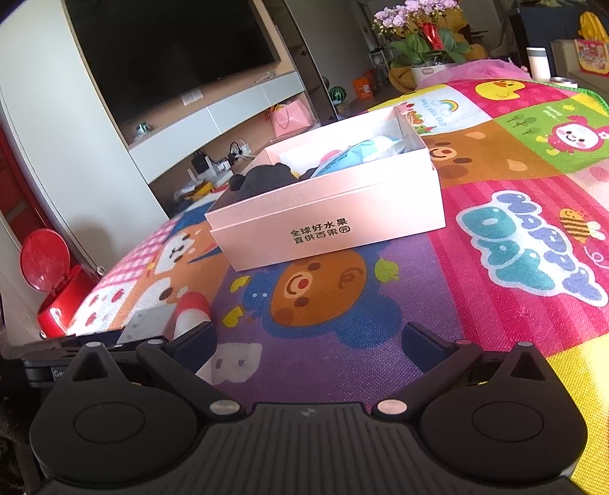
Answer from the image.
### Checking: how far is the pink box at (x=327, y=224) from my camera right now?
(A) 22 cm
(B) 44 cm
A

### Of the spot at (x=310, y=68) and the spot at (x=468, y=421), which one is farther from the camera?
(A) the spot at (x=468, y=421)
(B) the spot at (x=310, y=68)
B

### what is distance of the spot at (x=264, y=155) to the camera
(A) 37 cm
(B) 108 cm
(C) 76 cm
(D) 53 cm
A

